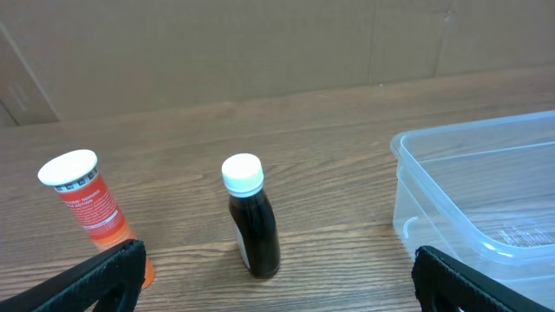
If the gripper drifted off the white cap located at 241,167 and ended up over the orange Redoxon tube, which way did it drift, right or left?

Left

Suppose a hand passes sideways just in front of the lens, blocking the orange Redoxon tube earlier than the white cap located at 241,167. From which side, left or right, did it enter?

Left

